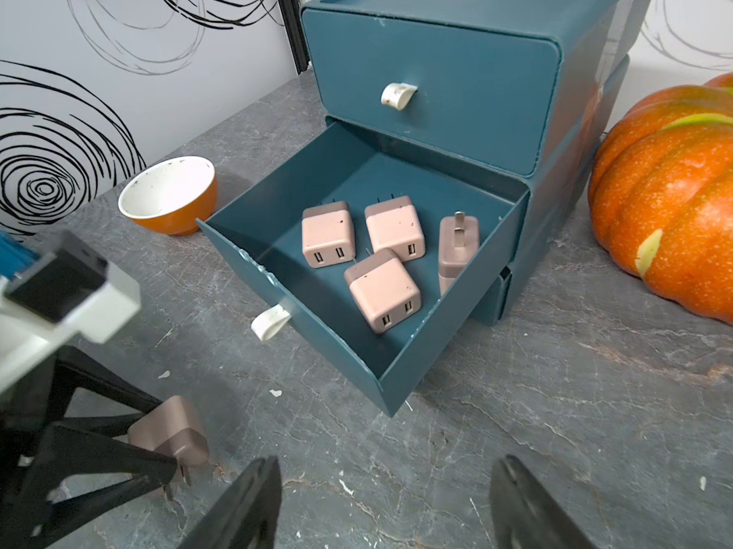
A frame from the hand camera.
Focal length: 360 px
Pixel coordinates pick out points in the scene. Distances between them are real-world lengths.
The Euclidean distance from point 303,365 to point 236,169 measures 35.8 centimeters.
The Euclidean distance from point 84,44 to point 263,135 measures 27.4 centimeters.
The Euclidean distance from point 115,109 to point 683,77 measures 84.0 centimeters.
The picture puts point 263,135 at a depth of 62.2 centimeters.
Looking through the camera, point 203,399 is about 32.9 centimeters away.
The distance between the lens and point 236,169 is 56.5 centimeters.
